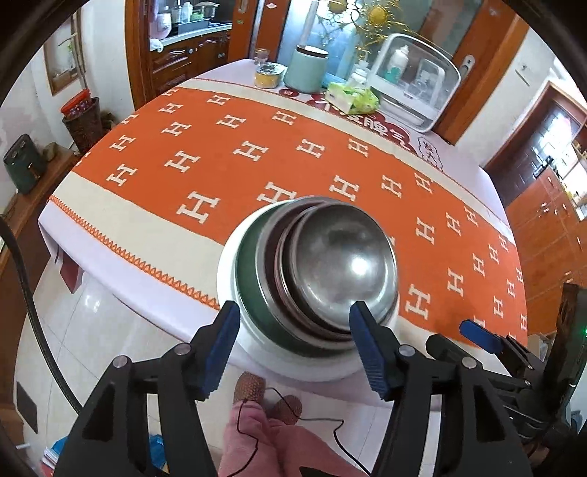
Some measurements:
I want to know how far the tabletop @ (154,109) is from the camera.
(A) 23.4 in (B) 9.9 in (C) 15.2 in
(C) 15.2 in
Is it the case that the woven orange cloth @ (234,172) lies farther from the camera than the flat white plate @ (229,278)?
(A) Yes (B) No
(A) Yes
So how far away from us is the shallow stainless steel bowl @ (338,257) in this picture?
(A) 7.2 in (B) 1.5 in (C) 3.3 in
(A) 7.2 in
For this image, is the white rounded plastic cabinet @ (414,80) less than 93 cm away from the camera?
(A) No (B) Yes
(B) Yes
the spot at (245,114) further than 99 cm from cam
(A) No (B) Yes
(A) No
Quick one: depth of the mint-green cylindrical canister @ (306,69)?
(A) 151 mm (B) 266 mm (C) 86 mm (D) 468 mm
(D) 468 mm
